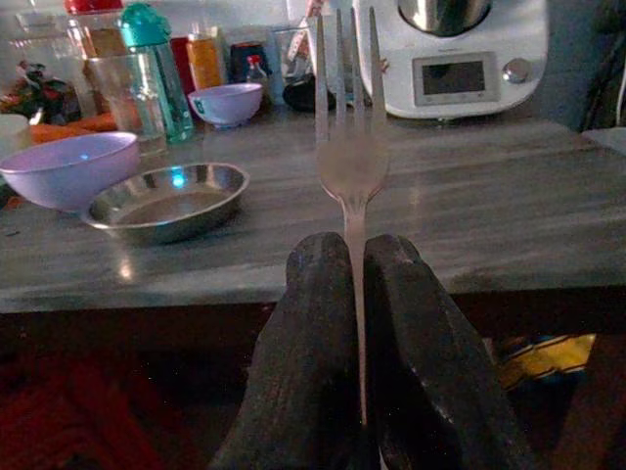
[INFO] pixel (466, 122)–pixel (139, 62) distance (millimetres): 486
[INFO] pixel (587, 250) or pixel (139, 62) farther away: pixel (139, 62)
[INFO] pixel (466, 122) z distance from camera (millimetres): 598
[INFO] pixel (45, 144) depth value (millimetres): 472
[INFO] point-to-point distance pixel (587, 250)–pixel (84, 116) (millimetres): 923
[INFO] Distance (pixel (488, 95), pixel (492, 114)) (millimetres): 56
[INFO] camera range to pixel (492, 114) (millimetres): 618
